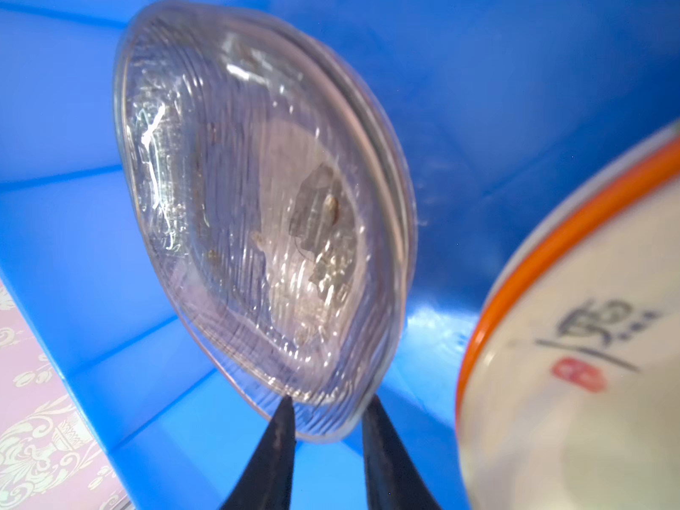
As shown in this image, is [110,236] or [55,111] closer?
[55,111]

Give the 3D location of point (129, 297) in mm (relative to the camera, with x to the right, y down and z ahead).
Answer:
(-128, 24, 167)

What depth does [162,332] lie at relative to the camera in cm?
18.9

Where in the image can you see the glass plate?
[262,230]

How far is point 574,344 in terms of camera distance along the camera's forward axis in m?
0.056

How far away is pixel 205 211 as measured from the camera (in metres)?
0.128

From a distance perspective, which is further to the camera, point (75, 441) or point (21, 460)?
point (75, 441)

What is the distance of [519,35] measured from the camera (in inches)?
2.68

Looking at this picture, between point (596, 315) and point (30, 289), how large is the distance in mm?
208

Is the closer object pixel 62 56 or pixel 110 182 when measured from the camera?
pixel 62 56

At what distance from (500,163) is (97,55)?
0.177 m

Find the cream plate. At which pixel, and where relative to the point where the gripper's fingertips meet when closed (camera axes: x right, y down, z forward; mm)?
[606, 398], offset (57, -23, -36)

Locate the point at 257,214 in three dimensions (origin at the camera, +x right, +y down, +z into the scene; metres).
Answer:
(-0.033, -0.015, 0.112)

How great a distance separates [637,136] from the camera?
64 millimetres

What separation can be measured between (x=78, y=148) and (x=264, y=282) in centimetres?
11.0

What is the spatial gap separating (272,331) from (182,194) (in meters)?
0.073

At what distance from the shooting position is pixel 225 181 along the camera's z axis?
113 millimetres

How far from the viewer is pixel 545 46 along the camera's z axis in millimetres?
66

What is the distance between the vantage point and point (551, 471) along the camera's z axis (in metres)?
0.070
